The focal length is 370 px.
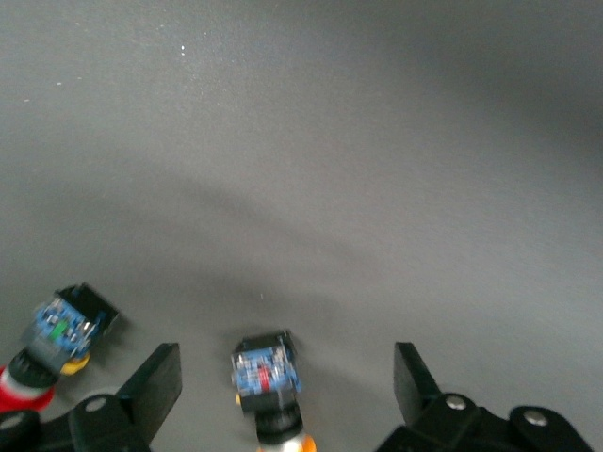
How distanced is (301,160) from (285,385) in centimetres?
13.6

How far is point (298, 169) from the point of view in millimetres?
229

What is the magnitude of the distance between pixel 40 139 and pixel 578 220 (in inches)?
13.64

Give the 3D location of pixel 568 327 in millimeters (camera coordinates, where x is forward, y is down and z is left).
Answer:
(227, 63, -167)

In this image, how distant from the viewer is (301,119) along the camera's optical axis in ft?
0.742

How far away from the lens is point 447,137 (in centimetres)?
22.2

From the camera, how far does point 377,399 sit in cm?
23.9

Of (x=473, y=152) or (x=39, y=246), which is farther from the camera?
(x=39, y=246)

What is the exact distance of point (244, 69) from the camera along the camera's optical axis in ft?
0.740

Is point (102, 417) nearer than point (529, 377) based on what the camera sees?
Yes

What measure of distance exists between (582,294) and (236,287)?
218mm

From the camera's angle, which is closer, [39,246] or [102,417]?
[102,417]

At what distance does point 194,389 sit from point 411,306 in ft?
0.508

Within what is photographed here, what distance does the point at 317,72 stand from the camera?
0.223 meters

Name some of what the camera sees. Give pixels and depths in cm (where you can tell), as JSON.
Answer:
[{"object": "red-capped button", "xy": [57, 333], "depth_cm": 21.9}, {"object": "yellow-orange cap", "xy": [308, 444]}]

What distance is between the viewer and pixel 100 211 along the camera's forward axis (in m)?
0.239

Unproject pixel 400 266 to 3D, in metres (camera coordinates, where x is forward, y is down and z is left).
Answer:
(0.230, 0.025, -0.061)

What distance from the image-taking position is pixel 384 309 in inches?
9.19
